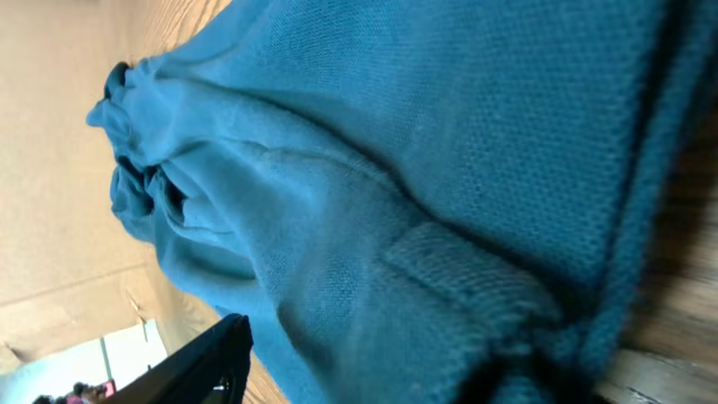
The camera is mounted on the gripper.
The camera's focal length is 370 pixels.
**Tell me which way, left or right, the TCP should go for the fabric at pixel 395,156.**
Right

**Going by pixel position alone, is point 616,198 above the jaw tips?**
Yes

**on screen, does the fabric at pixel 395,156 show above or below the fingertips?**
Above

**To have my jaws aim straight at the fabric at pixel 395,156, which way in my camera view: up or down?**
Up

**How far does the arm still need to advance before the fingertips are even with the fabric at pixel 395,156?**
About 2.1 cm

